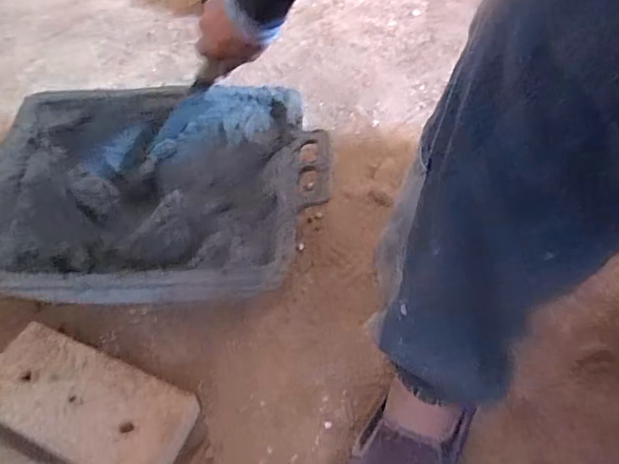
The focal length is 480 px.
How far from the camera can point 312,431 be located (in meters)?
0.528

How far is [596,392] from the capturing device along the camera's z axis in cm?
56.1

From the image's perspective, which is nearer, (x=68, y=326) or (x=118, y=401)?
(x=118, y=401)

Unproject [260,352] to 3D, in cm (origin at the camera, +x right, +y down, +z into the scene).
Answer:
(-6.2, 14.7, 58.6)

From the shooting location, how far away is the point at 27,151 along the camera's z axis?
2.210 feet

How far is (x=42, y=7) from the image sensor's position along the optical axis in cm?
120.8

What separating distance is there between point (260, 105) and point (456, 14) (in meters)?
0.631

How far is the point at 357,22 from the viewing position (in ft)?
3.567

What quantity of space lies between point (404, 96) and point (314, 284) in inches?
17.40

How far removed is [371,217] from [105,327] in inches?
15.65

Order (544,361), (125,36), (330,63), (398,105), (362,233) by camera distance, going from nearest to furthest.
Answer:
1. (544,361)
2. (362,233)
3. (398,105)
4. (330,63)
5. (125,36)

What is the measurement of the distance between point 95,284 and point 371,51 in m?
0.750

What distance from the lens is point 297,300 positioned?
2.062 ft

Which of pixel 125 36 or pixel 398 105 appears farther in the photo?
pixel 125 36

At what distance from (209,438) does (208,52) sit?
462 mm

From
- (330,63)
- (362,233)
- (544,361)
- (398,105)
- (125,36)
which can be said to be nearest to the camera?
(544,361)

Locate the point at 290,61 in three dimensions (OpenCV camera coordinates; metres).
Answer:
(-0.043, -0.354, 0.994)

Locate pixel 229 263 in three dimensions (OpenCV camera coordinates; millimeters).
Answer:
(-91, 35, 532)

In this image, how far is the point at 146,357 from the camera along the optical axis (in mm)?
586

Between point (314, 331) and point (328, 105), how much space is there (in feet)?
1.499

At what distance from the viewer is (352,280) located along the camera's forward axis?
2.133 feet

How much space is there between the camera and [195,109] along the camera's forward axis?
0.703m

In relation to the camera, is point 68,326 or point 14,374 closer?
point 14,374
